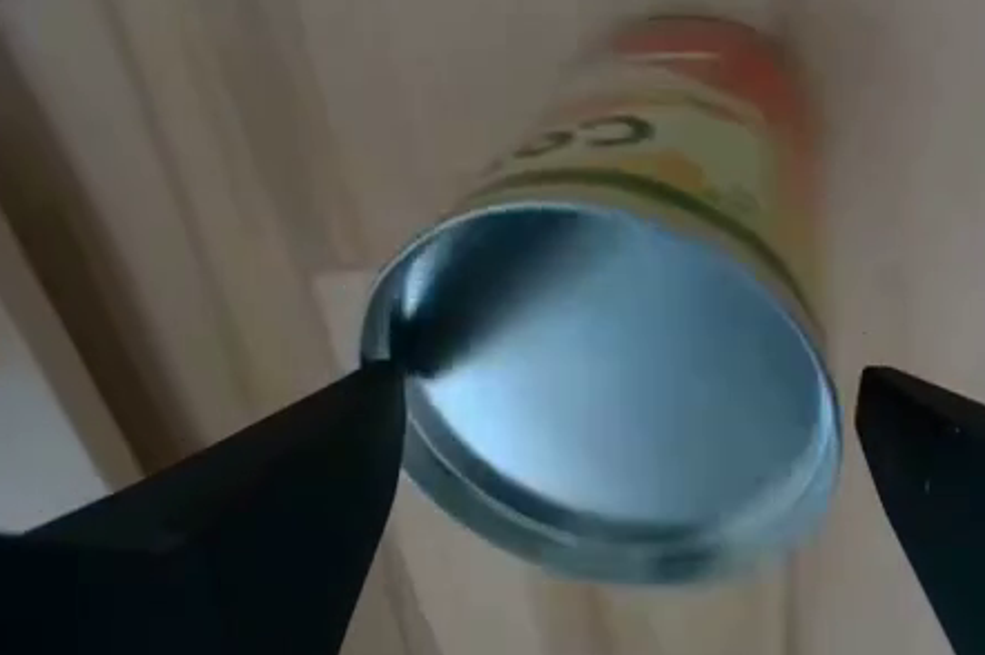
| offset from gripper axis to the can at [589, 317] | left: 9 millimetres, up: 16 millimetres |
